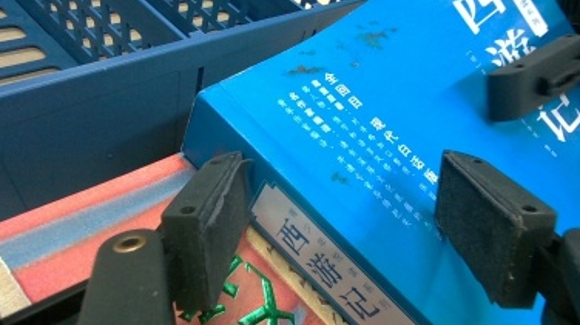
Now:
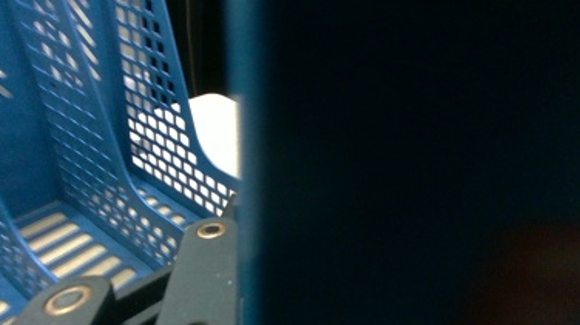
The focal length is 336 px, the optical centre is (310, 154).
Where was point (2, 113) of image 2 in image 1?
out of view
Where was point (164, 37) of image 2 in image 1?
out of view
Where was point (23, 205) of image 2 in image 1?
out of view
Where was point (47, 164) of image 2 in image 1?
out of view
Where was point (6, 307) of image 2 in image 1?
[29, 37]
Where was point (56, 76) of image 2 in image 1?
out of view
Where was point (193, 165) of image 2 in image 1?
out of view
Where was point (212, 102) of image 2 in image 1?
out of view
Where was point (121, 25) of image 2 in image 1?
out of view
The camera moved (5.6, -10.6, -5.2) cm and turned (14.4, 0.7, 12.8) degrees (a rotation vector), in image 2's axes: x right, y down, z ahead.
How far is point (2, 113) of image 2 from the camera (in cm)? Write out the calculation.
Match in image 1: out of view, so can't triangulate
Depth by eye ≈ 30.9 cm
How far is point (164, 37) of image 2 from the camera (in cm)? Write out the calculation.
Match in image 1: out of view, so can't triangulate
Depth by eye ≈ 31.9 cm
